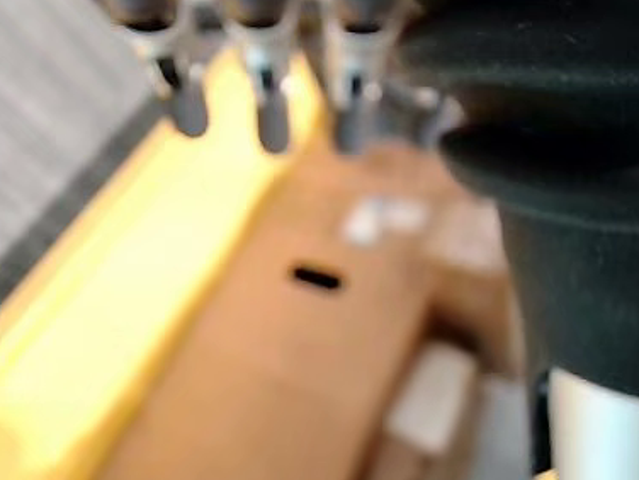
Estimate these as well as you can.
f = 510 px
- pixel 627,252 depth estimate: 83 millimeters
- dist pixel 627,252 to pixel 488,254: 362 millimeters
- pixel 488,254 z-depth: 434 millimeters
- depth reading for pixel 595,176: 67 millimeters
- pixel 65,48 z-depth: 589 millimeters
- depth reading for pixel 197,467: 457 millimeters
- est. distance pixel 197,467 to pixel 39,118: 430 millimeters
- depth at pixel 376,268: 505 millimeters
